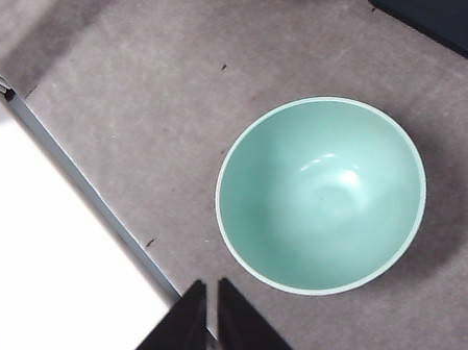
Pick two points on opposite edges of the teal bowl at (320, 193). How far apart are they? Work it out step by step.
Real size ~ 12.3 cm
Edges: (216, 195), (424, 195)
Apparent size = 424 - 216 = 208 px
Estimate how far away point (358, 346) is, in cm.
28.9
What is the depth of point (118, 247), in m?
0.380
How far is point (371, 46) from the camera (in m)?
0.347
